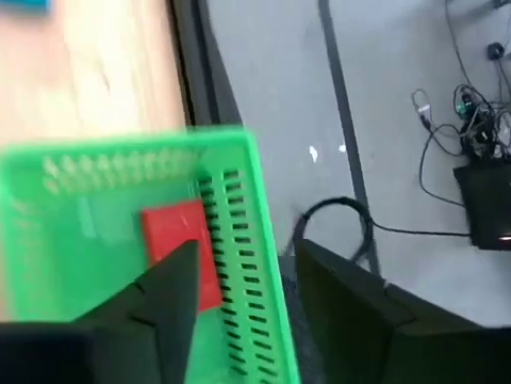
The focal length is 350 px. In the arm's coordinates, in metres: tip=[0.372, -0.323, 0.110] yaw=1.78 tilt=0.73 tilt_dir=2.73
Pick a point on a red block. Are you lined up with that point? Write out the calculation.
Red block: pixel (175, 224)
Spot straight below the gripper: (151, 258)
Gap right in the picture ≈ 0.006 m
Gap up in the picture ≈ 0.017 m
Picture right, in the arm's axes = (cos(yaw), sin(yaw)) = (cos(1.78), sin(1.78)) = (-0.208, 0.978)
Picture up, in the arm's axes = (-sin(yaw), cos(yaw)) = (-0.978, -0.208)
Move = gap right × picture right + gap up × picture up = 0.006 × (-0.208, 0.978) + 0.017 × (-0.978, -0.208) = (-0.018, 0.002) m
Goal = tip + move = (0.372, -0.323) + (-0.018, 0.002) = (0.354, -0.321) m
Length of the move = √((-0.018)² + 0.002²) = 0.018 m
Lined up (within 0.02 m)? 0.018 < 0.02, so yes
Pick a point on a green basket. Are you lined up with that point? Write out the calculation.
Green basket: pixel (73, 190)
Spot straight below the gripper: (151, 258)
Gap right in the picture ≈ -0.046 m
Gap up in the picture ≈ 0.031 m
Picture right, in the arm's axes = (cos(yaw), sin(yaw)) = (cos(1.78), sin(1.78)) = (-0.208, 0.978)
Picture up, in the arm's axes = (-sin(yaw), cos(yaw)) = (-0.978, -0.208)
Move = gap right × picture right + gap up × picture up = -0.046 × (-0.208, 0.978) + 0.031 × (-0.978, -0.208) = (-0.021, -0.051) m
Goal = tip + move = (0.372, -0.323) + (-0.021, -0.051) = (0.351, -0.374) m
Length of the move = √((-0.021)² + (-0.051)²) = 0.055 m
Lined up (within 0.02 m)? 0.055 ≥ 0.02, so no
